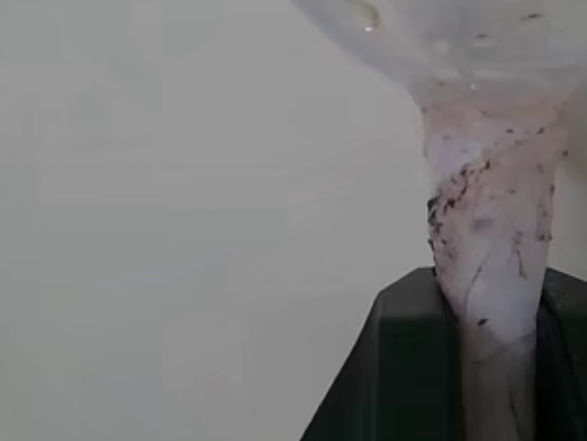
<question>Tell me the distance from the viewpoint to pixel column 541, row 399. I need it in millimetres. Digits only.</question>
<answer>72</answer>
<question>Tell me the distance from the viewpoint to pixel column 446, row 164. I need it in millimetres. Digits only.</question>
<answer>77</answer>
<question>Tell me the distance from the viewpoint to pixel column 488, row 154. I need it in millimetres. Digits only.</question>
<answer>75</answer>
